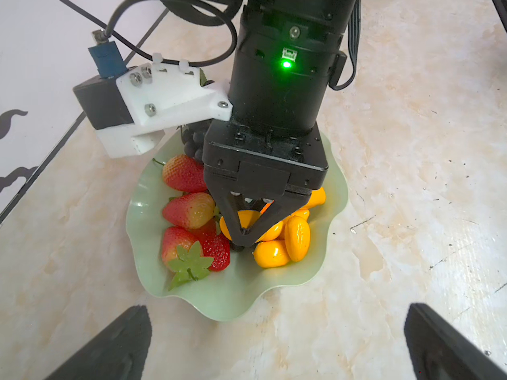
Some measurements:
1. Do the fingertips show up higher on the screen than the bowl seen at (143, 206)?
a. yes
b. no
b
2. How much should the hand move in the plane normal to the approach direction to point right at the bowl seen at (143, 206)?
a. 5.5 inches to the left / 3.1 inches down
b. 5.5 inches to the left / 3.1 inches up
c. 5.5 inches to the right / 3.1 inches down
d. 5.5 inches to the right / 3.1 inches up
a
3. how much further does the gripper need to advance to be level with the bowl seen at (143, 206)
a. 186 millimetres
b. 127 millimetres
a
